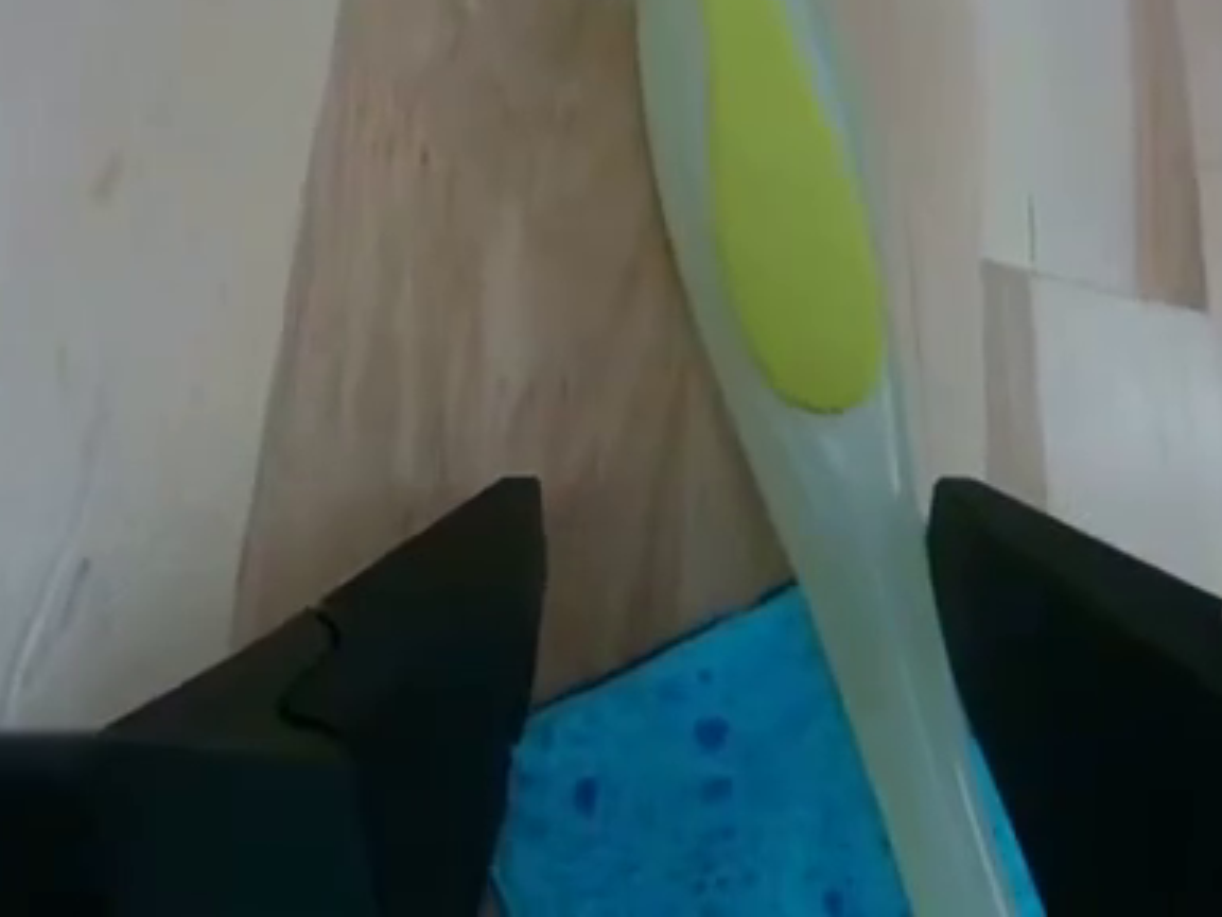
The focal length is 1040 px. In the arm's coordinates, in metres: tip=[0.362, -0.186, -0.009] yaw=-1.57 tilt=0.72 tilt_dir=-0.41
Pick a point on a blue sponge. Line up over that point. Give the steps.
Blue sponge: at (704, 775)
Where the gripper would land: (741, 534)
Gap right in the picture ≈ -0.006 m
Gap up in the picture ≈ -0.023 m
Picture right, in the arm's axes = (cos(yaw), sin(yaw)) = (cos(-1.57), sin(-1.57)) = (0.001, -1.000)
Picture up, in the arm's axes = (-sin(yaw), cos(yaw)) = (1.000, 0.001)
Move = gap right * picture right + gap up * picture up = -0.006 * (0.001, -1.000) + (-0.023) * (1.000, 0.001) = (-0.023, 0.006) m
Target = tip + move = (0.362, -0.186) + (-0.023, 0.006) = (0.339, -0.180) m
Distance to move = sqrt((-0.023)^2 + 0.006^2) = 0.024 m
Lined up already (within 0.02 m)? 0.024 >= 0.02, so no
